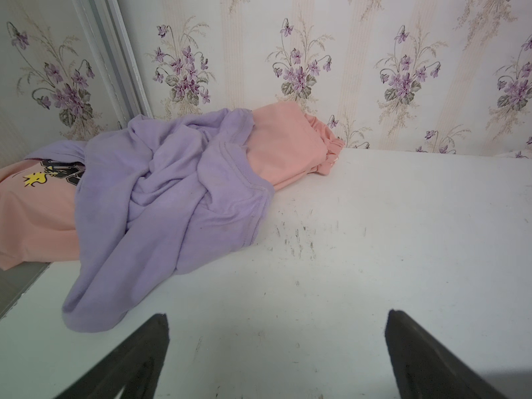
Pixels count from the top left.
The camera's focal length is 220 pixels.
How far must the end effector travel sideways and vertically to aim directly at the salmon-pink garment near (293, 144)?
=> 0.025 m right, 0.001 m up
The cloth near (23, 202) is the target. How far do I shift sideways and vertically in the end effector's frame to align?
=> 0.273 m left, 0.025 m down
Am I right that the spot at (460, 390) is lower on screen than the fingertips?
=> yes
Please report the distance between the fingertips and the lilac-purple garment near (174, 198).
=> 0.194 m
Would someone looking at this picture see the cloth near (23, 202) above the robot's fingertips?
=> yes
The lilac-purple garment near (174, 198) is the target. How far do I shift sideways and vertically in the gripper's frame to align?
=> 0.112 m left, 0.023 m down
